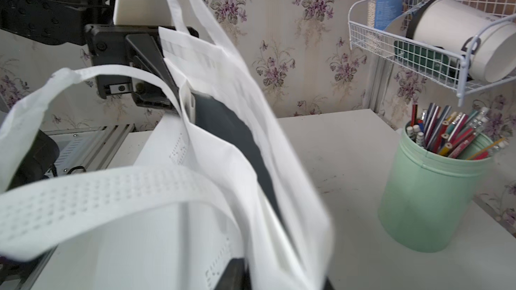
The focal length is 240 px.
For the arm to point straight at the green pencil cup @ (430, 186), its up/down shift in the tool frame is 9.9 cm down.
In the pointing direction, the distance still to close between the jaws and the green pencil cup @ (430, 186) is 18.1 cm.
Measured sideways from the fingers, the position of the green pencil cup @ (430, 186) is 20.1 cm to the right.
